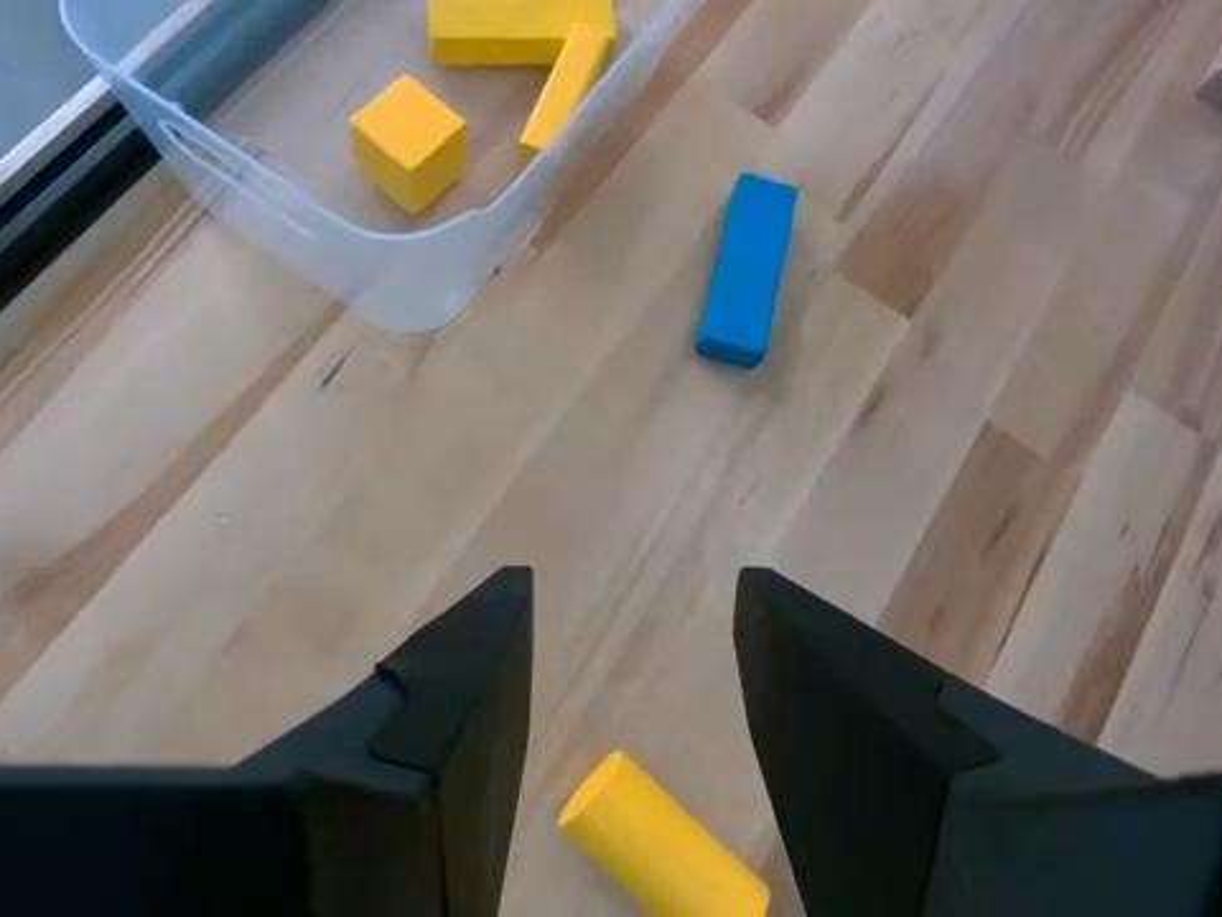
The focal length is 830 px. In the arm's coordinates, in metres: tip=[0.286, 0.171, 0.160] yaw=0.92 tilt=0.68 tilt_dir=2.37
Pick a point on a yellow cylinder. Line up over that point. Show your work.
Yellow cylinder: pixel (658, 836)
Going straight down, the gripper lands at: (556, 691)
Offset right in the image ≈ 0.027 m
Offset up in the image ≈ -0.042 m
Image right, in the arm's axes = (cos(yaw), sin(yaw)) = (cos(0.92), sin(0.92)) = (0.606, 0.796)
Image up, in the arm's axes = (-sin(yaw), cos(yaw)) = (-0.796, 0.606)
Move = offset right × image right + offset up × image up = 0.027 × (0.606, 0.796) + (-0.042) × (-0.796, 0.606) = (0.050, -0.004) m
Goal = tip + move = (0.286, 0.171) + (0.050, -0.004) = (0.336, 0.167) m
Distance to move = √(0.050² + (-0.004)²) = 0.050 m
Already lined up (within 0.02 m)? 0.050 ≥ 0.02, so no
